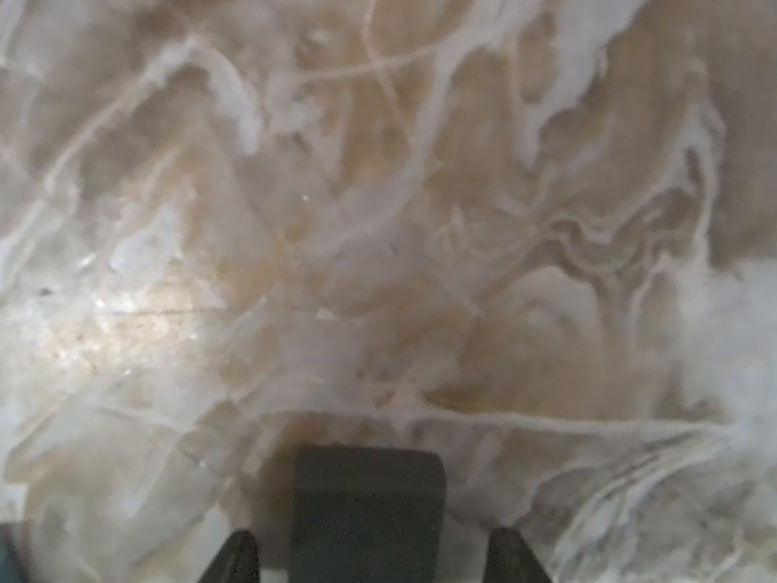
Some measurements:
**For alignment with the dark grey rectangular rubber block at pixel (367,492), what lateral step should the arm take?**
left: 0.2cm

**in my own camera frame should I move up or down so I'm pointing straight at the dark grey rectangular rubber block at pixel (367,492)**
up

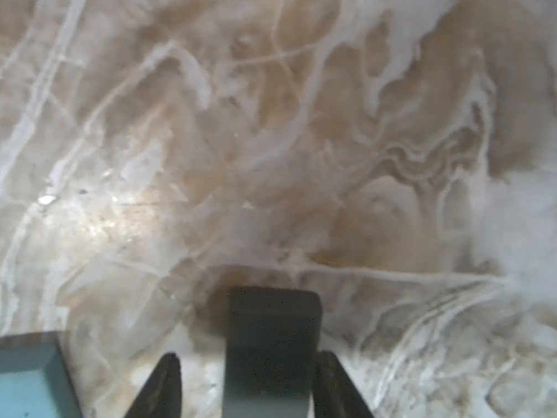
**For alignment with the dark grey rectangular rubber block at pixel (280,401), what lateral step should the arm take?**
right: 0.8cm

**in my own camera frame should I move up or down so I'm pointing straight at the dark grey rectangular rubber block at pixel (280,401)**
down

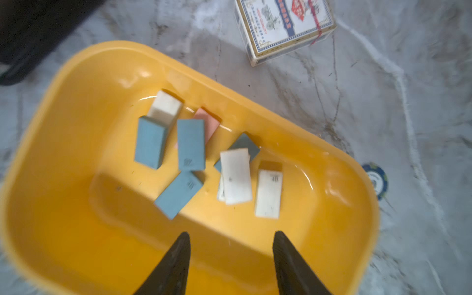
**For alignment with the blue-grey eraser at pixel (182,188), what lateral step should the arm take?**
left: 5.0cm

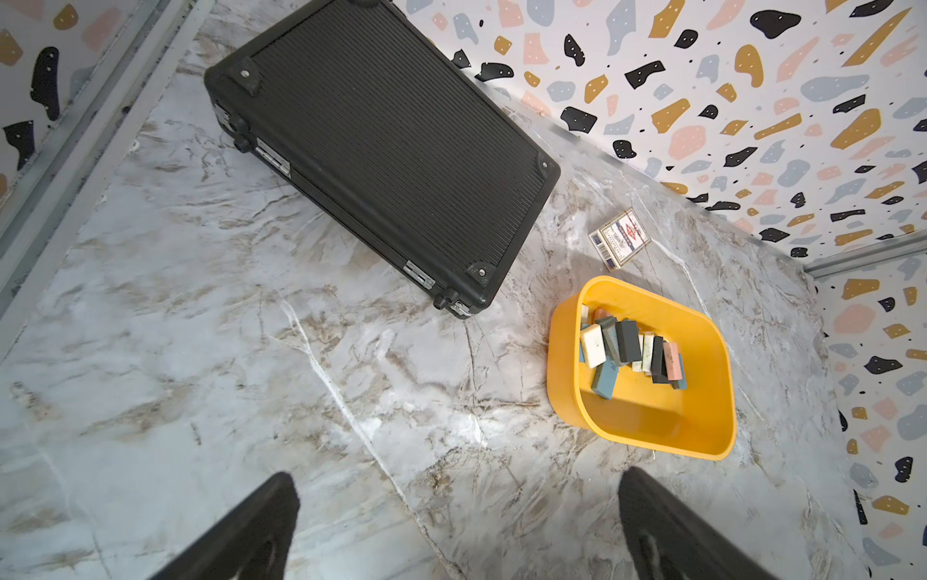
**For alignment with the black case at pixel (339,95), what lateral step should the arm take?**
left: 10.9cm

